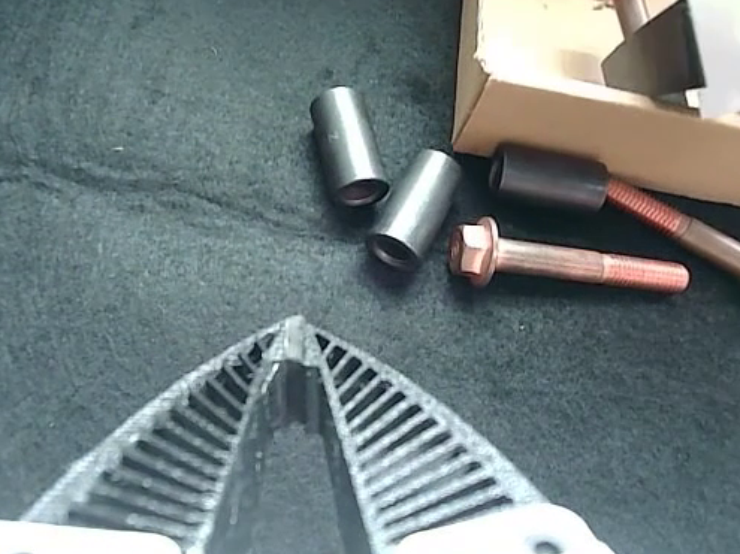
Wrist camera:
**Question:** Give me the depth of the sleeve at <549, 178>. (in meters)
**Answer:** 0.196 m

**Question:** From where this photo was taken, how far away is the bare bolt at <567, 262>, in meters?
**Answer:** 0.189 m

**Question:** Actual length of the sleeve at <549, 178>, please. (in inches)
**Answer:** 1.3 in

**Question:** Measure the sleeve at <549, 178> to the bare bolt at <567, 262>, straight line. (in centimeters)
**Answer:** 2.5 cm

